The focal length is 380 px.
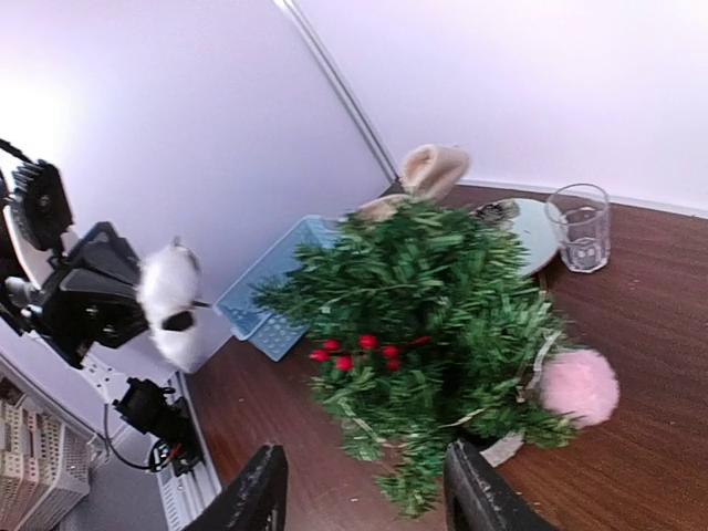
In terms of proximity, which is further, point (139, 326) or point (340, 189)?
point (340, 189)

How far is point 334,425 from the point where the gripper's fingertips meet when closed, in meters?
0.404

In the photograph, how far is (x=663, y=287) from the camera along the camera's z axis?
1.117 ft

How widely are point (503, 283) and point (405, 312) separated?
6.3 centimetres

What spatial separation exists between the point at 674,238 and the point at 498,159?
36.7cm

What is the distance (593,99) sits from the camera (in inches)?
16.60

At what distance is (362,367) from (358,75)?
764mm

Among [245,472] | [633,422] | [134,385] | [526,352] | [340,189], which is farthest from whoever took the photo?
[340,189]

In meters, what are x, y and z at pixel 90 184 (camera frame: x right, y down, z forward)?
(-0.537, -0.158, 0.604)

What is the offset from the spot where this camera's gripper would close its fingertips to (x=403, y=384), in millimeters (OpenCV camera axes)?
(21, 8, 94)

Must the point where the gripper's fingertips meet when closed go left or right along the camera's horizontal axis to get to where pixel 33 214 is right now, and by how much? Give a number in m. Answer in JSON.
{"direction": "left", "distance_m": 0.194}

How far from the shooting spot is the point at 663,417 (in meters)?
0.250

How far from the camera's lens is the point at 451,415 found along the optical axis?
19.4 cm

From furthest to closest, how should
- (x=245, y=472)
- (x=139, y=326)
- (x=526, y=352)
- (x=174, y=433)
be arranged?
(x=174, y=433)
(x=139, y=326)
(x=526, y=352)
(x=245, y=472)

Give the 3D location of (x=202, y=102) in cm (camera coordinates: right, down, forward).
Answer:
(-32.9, -33.9, 69.5)

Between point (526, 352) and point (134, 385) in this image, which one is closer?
point (526, 352)

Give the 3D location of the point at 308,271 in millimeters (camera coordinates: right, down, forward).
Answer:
(-31, 5, 223)

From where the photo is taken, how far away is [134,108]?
61.9 cm

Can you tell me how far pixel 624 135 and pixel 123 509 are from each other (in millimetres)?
1057

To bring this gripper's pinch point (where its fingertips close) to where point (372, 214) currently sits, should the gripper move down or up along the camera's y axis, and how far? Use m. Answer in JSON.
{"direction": "up", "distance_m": 0.084}

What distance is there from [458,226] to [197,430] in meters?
0.614

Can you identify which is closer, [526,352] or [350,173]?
[526,352]

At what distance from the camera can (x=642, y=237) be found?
1.333 feet

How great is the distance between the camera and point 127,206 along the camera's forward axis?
2.157ft

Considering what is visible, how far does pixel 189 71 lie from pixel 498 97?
2.003 ft

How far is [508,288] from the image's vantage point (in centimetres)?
21.7

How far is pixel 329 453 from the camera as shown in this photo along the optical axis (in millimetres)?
431
